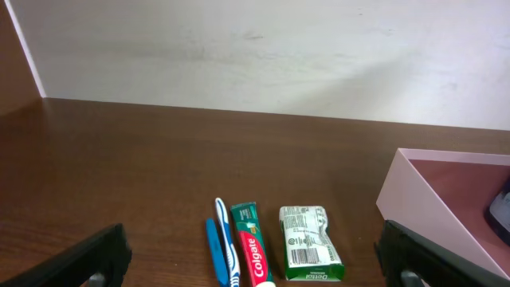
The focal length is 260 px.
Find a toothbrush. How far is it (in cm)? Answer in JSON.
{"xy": [233, 261], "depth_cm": 26.1}
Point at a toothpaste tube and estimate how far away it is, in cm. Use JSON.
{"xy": [243, 210], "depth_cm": 32.8}
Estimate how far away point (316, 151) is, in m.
0.485
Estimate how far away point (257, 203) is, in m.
0.356
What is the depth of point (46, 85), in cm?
63.9
